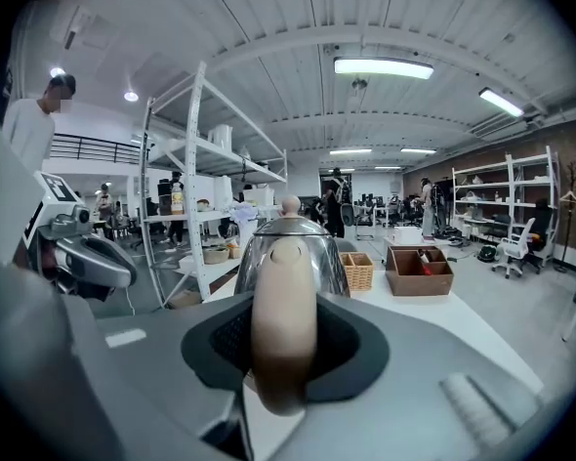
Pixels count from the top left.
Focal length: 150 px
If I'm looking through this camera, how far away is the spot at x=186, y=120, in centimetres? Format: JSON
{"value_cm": 95.9}

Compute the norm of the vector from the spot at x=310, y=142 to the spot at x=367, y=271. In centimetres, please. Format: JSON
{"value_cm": 459.3}

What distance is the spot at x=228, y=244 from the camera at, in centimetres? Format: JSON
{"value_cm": 115.2}

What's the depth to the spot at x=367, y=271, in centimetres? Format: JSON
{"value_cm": 43.7}

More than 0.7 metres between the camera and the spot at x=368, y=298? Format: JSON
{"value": false}

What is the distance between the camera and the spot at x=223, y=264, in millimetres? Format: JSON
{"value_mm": 971}

